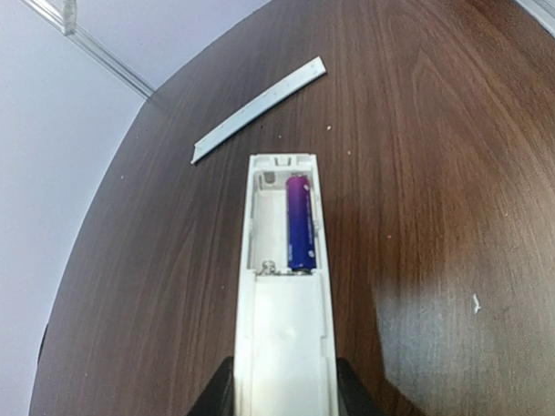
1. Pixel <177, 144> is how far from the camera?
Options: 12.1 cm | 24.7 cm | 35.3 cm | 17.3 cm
35.3 cm
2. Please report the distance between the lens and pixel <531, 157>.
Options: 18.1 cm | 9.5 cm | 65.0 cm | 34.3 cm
9.5 cm
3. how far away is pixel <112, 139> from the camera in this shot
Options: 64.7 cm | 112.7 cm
64.7 cm
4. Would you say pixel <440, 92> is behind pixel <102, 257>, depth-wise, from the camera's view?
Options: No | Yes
No
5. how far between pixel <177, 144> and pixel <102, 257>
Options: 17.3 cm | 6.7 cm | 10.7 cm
17.3 cm
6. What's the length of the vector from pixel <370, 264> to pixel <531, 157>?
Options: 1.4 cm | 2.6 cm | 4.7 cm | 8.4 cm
8.4 cm
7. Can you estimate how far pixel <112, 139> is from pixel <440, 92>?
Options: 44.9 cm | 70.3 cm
70.3 cm
